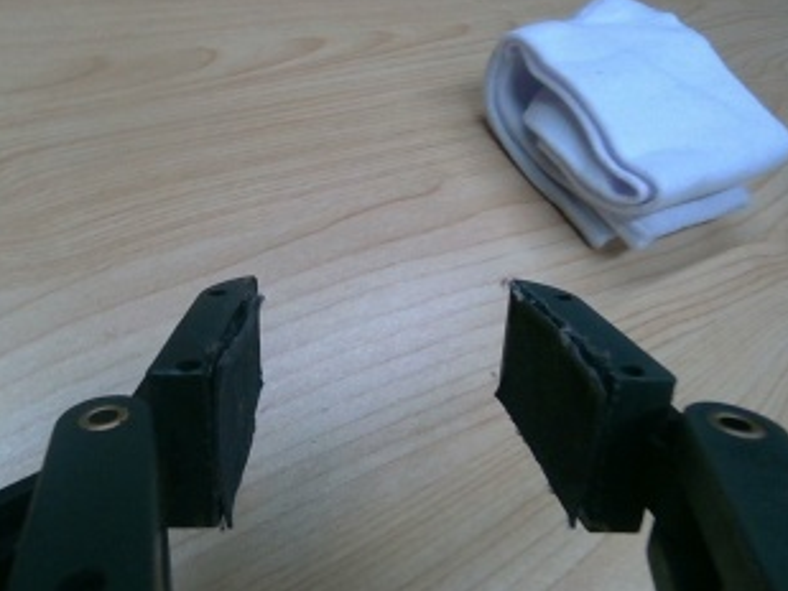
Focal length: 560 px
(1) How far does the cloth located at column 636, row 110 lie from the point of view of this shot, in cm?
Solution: 18.8 cm or so.
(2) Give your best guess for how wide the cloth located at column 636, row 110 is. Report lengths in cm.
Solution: Approximately 9.5 cm.
